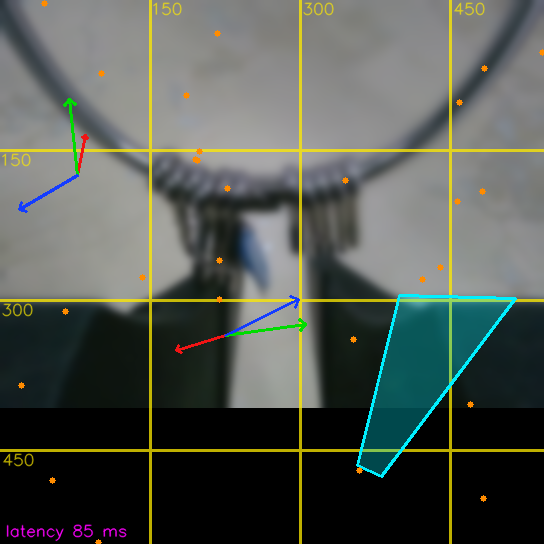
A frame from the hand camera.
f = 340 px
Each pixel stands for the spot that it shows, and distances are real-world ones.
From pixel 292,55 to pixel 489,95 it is 20 cm.
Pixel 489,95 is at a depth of 31 cm.
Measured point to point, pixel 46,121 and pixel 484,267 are 44 cm apart.
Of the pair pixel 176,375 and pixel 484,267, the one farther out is pixel 484,267.
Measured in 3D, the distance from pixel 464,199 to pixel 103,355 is 29 cm.
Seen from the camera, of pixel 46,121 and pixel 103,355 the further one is pixel 46,121.
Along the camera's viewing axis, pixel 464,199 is 27 cm out.
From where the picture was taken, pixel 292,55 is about 36 cm away.
